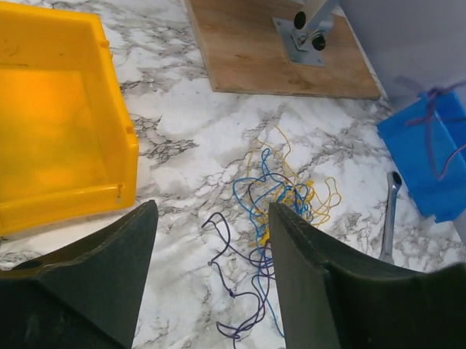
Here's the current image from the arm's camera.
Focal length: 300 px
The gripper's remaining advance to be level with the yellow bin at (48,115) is 6.2 inches.
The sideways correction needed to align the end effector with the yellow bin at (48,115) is 6.9 inches left.
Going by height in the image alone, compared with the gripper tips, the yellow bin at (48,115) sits higher.
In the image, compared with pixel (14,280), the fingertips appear higher.
